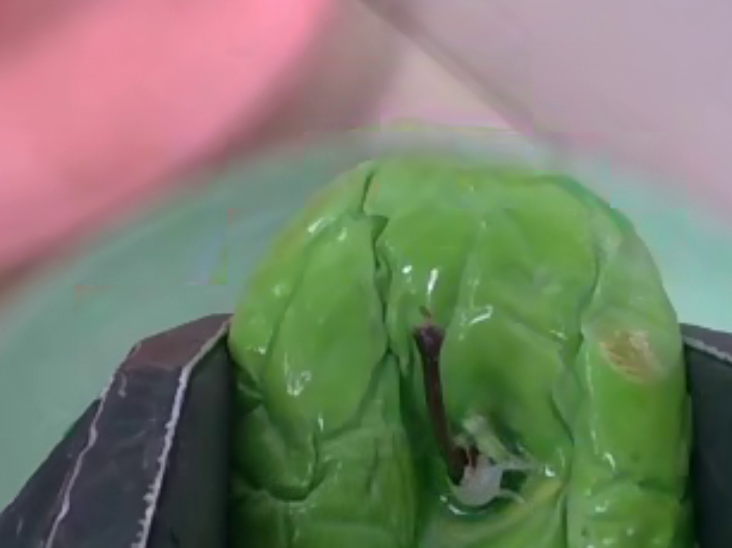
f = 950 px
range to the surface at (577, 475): 7.8 centimetres
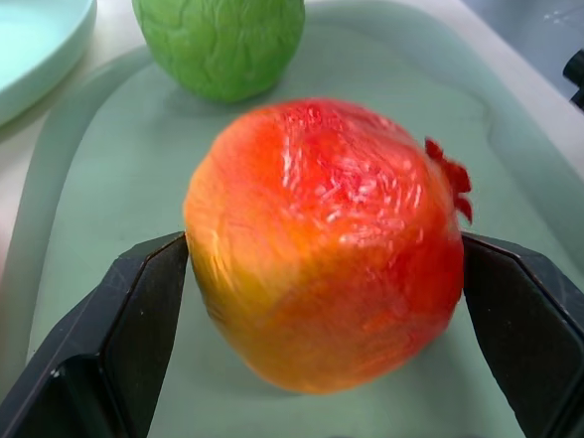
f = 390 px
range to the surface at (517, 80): 17.1 centimetres
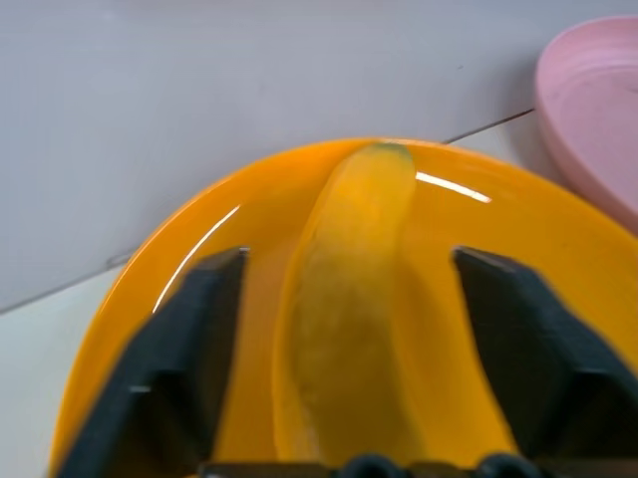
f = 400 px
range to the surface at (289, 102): 22.1 centimetres
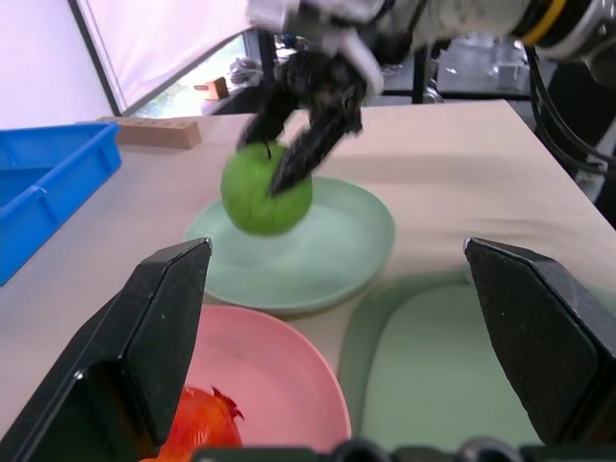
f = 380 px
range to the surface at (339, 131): 25.9 centimetres
